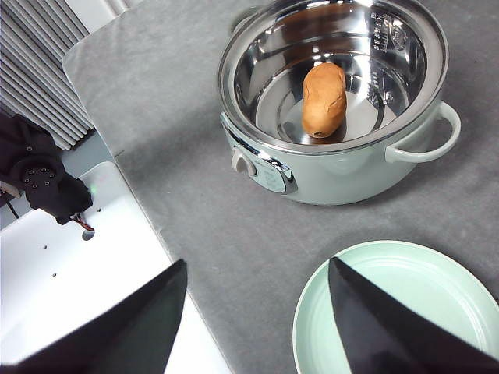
how far and which way, in camera directions (left/right, up/down, forward/back), is the green plate at (426, 280) from the potato at (324, 97)?
1) left: 103 millimeters, then up: 200 millimeters, then back: 24 millimeters 2) right: 103 millimeters, then down: 200 millimeters, then back: 24 millimeters 3) left: 103 millimeters, then down: 200 millimeters, then back: 24 millimeters 4) right: 103 millimeters, then up: 200 millimeters, then back: 24 millimeters
2
At a 30 millimeters opening, is the potato narrow enough for the gripper fingers?
1) Yes 2) No
2
